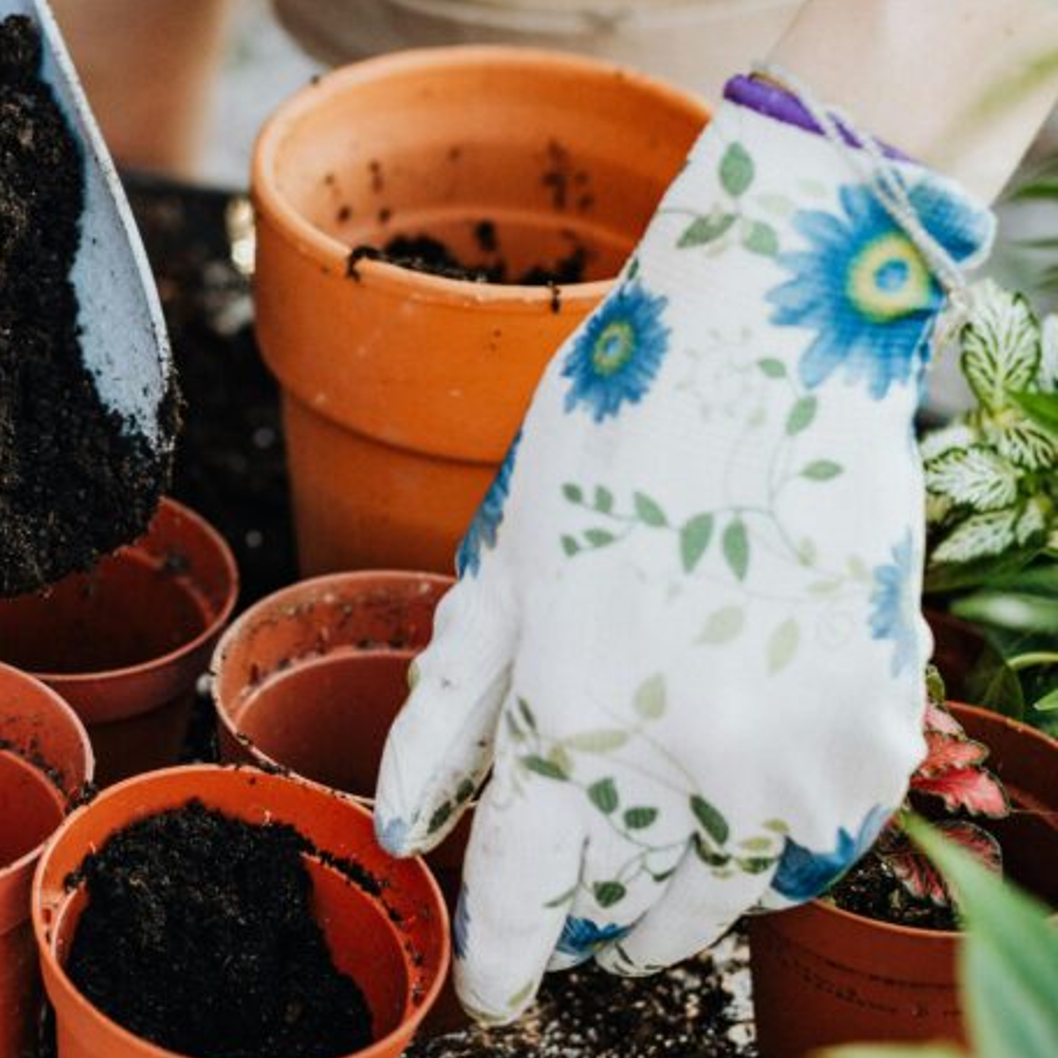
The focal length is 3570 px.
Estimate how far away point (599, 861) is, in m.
0.700
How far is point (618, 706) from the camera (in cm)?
68.3
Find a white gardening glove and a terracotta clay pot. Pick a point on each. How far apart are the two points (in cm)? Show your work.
White gardening glove: at (690, 574), depth: about 67.6 cm
Terracotta clay pot: at (409, 332), depth: about 80.5 cm
Offset in the image plane: about 6.3 cm
Depth offset = 80.5 - 67.6 = 12.9 cm
Straight-line distance = sqrt(offset in the image plane^2 + depth offset^2) = sqrt(6.3^2 + 12.9^2) = 14.4 cm
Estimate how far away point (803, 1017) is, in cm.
74.8
